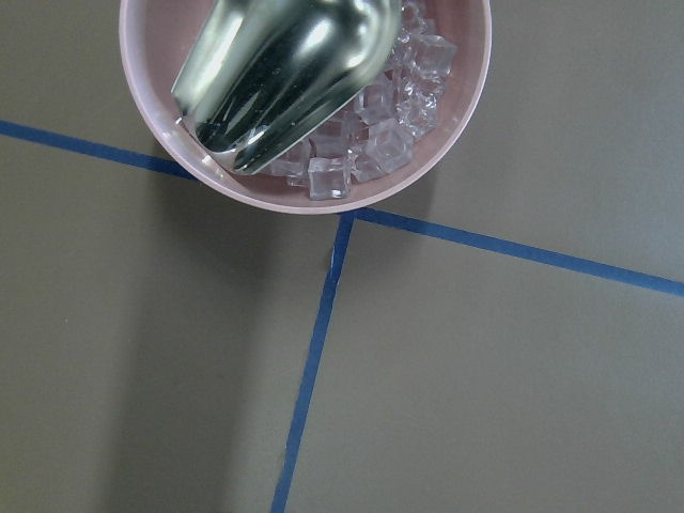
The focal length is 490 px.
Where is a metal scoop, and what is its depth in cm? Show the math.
Position in the image: (289, 64)
Opposite edges: (172, 87), (363, 87)
Span in pixels = 363 - 172 = 191 px
True span: about 11.2 cm
Distance = focal length * true span / span in pixels = 490 * 11.2 / 191 = 28.7 cm
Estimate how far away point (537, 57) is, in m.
0.367
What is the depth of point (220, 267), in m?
0.358
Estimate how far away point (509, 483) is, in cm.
36.8
